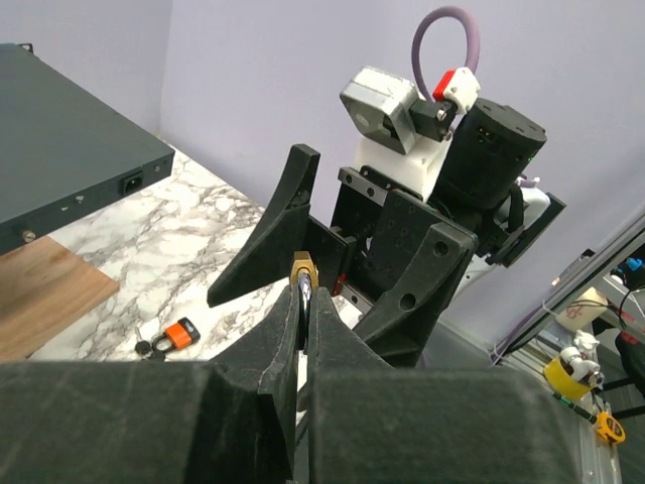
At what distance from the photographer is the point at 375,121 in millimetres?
223

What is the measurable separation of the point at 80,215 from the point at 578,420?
1.020m

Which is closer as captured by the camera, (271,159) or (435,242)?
(435,242)

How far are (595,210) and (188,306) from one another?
0.758m

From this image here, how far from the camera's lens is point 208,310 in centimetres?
73.0

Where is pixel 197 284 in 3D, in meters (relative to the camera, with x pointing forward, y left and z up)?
(0.761, 0.247, -0.073)

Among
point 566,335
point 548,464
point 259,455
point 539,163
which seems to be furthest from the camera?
point 566,335

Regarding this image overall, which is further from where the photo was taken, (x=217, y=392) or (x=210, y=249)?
(x=210, y=249)

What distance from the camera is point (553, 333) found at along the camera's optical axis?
1.034 m

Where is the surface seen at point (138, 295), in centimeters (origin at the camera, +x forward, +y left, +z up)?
(69.8, 33.2, -8.7)

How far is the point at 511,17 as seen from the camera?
24.67 inches

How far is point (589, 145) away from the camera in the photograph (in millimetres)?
662

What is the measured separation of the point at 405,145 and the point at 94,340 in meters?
0.600

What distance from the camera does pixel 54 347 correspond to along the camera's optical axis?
23.07 inches

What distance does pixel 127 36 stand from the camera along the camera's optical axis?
830mm

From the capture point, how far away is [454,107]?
0.209 meters

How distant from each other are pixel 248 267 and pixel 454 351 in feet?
2.439

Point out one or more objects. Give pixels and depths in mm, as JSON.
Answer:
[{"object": "small brass padlock", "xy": [302, 272], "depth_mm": 164}]
